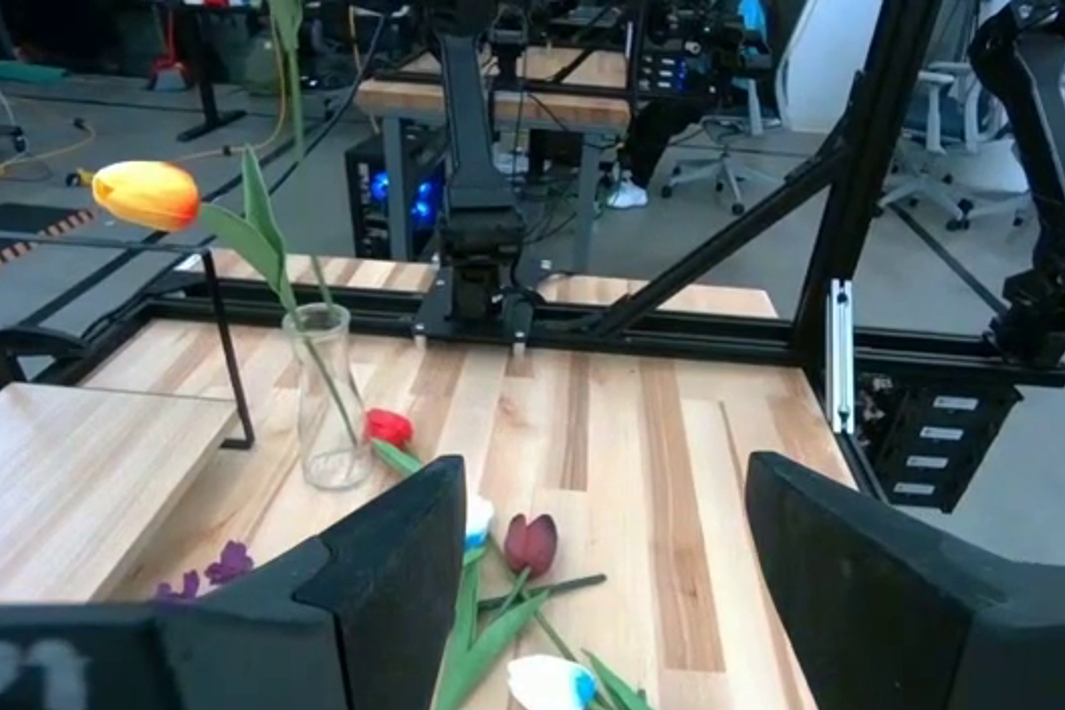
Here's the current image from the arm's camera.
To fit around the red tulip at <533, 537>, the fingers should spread 0.035 m.
